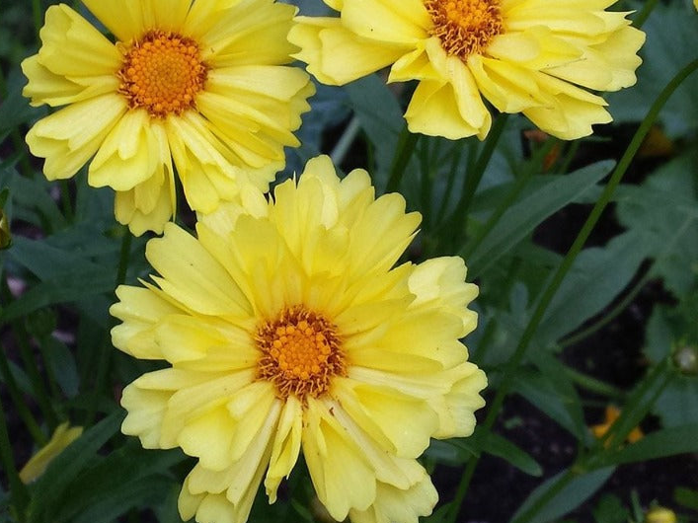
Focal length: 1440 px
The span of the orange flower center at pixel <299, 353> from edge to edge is thirteen millimetres.
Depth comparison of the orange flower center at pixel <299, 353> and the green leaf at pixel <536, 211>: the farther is the green leaf.
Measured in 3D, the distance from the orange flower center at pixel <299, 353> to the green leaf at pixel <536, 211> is seventy-three millimetres.
